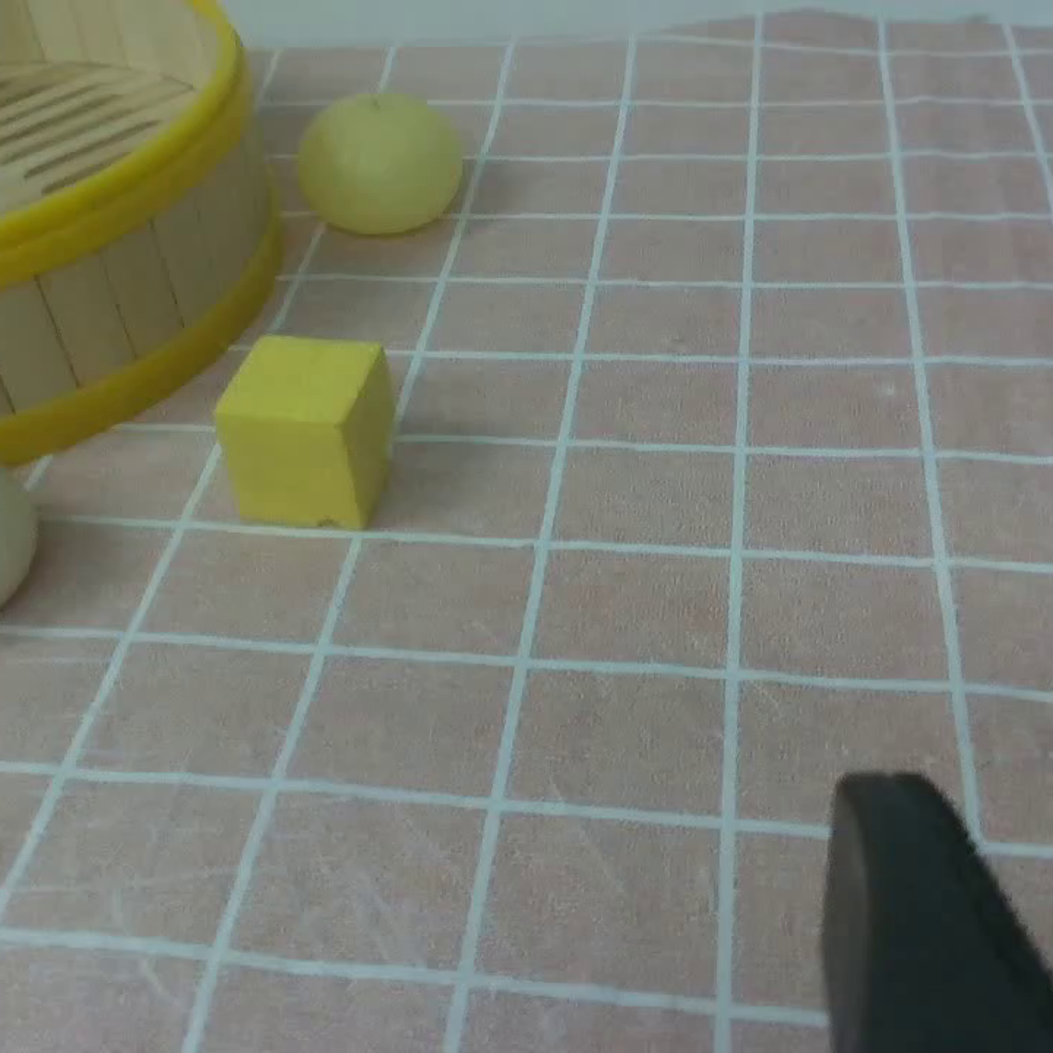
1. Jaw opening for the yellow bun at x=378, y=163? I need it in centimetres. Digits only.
5.6
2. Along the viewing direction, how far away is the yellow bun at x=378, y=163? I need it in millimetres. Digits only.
428
